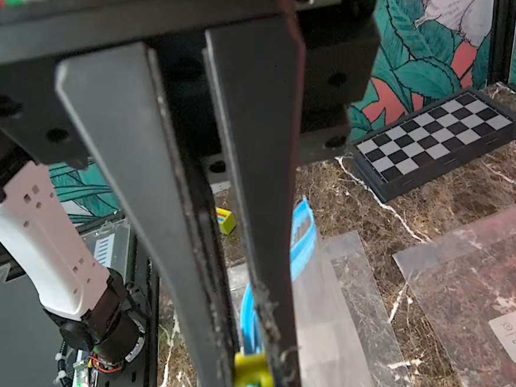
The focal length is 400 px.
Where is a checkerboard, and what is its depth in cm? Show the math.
Location: (461, 129)
Edge pixels: (362, 176), (500, 108)
Size in the image = √((500 − 362)² + (176 − 108)²) = 154 px
Real size ≈ 25.0 cm
Distance = focal length × real size ÷ size in the image = 400 × 25.0 ÷ 154 = 64.9 cm
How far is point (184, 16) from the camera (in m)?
0.087
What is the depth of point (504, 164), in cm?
62.9
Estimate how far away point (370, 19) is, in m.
0.107
